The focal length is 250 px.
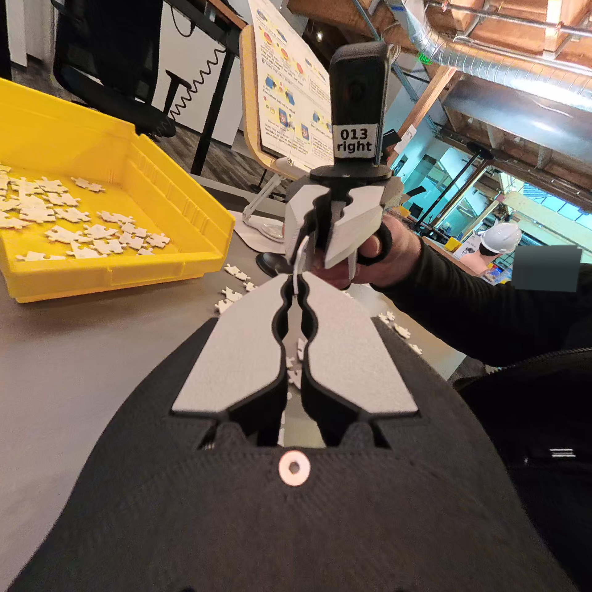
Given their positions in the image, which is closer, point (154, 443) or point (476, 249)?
point (154, 443)

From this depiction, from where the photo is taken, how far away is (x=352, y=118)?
0.211 m

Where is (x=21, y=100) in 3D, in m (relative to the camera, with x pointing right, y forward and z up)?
(-0.344, 0.311, 0.244)

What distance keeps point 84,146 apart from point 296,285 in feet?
1.539

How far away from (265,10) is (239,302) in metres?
0.631

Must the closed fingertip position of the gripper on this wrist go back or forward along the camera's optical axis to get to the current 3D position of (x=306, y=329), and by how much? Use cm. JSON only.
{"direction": "back", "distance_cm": 4.0}

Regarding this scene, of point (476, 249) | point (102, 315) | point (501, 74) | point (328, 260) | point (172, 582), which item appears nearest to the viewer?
point (172, 582)

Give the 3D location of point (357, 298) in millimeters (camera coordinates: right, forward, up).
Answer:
(148, 599, -5)

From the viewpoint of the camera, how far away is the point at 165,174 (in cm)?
38.3

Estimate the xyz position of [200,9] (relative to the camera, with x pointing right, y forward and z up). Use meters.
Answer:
(-0.497, 1.298, 1.498)

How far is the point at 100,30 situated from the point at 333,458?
2266mm

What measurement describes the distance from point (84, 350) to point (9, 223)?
0.183 m

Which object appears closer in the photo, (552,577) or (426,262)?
(552,577)

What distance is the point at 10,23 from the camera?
2256 millimetres

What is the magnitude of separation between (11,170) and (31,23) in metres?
4.099

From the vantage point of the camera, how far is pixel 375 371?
7.3cm

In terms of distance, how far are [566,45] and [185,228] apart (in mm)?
4999

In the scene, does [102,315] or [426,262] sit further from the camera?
[426,262]

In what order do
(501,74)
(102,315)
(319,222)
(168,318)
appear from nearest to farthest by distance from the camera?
(319,222)
(102,315)
(168,318)
(501,74)

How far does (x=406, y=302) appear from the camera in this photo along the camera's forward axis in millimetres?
336

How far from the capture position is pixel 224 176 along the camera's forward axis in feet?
10.840

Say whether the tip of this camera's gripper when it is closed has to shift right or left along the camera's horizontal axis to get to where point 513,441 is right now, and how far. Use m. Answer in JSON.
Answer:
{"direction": "right", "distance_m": 0.215}

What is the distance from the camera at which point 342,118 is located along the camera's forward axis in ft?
0.701

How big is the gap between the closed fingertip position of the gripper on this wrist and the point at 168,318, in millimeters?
205

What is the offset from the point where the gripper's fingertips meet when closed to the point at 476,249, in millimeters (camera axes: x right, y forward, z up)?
(1343, 1702, 337)

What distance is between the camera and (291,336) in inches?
14.48

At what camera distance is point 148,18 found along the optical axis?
4.900ft
